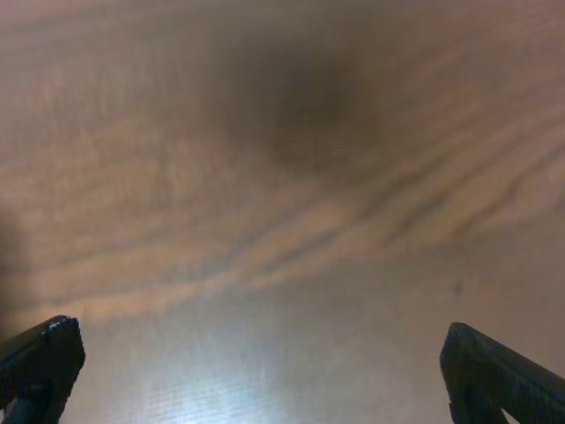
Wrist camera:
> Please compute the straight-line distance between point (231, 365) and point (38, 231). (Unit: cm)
approximately 16.0 cm
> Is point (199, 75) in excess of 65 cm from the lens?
no
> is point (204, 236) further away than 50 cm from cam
no
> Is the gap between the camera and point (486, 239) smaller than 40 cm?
yes
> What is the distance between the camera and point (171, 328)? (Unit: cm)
approximately 24.3 cm
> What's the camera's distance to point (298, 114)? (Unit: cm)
approximately 25.8 cm
